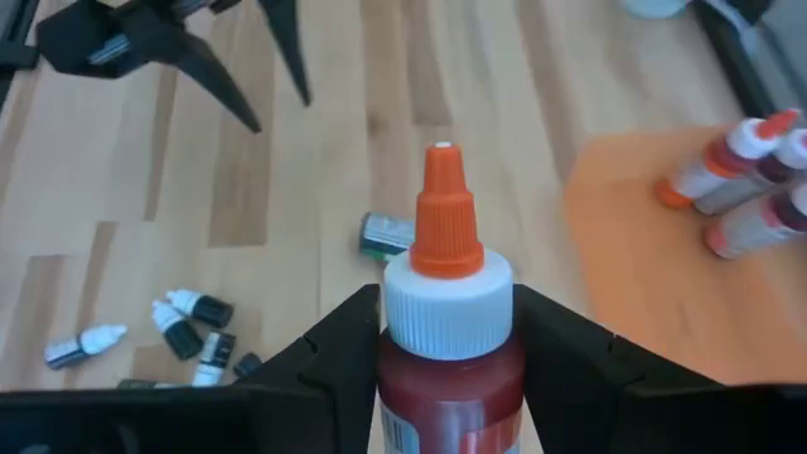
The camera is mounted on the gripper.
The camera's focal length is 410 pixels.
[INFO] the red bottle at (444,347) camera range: 80 millimeters
